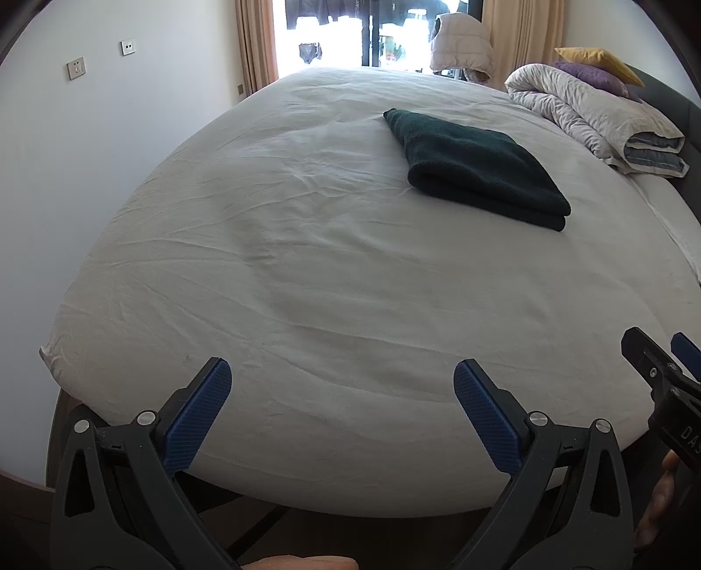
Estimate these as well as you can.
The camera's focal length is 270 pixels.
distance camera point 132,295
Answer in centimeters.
21.5 cm

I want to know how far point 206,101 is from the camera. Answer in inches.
55.2 in

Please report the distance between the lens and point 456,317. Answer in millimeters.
193 mm

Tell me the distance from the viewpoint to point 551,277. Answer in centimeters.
21.4 cm

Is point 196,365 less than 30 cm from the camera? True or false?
true

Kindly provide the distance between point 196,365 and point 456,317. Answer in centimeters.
20.1 cm

